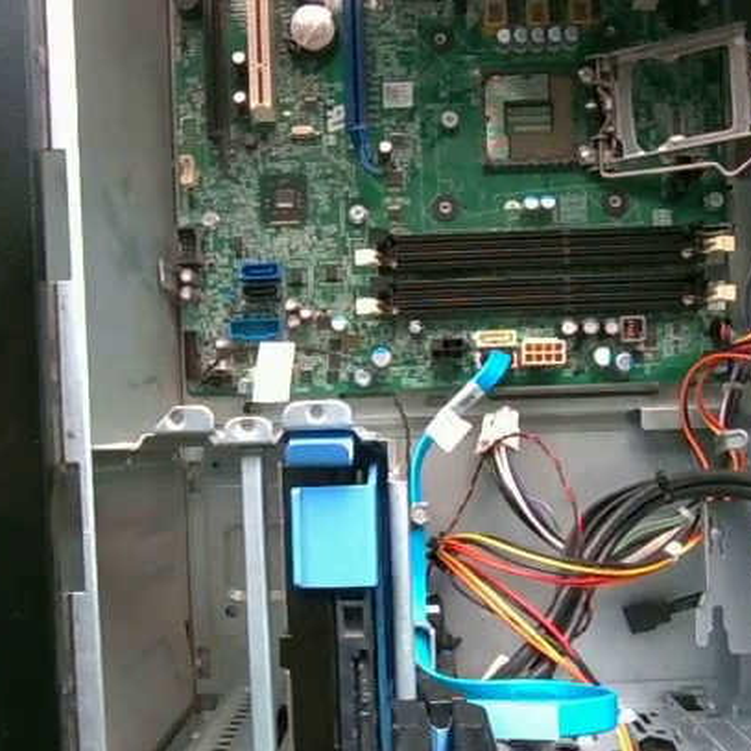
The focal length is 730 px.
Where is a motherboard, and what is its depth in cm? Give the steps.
Pixel: (412, 203)
Opposite edges: (178, 197), (727, 197)
Apparent span = 727 - 178 = 549 px
True span ≈ 24.5 cm
Distance = focal length × true span / apparent span = 730 × 24.5 / 549 = 32.6 cm
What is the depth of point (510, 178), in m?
0.324
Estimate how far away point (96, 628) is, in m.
0.180
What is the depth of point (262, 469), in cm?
19.4
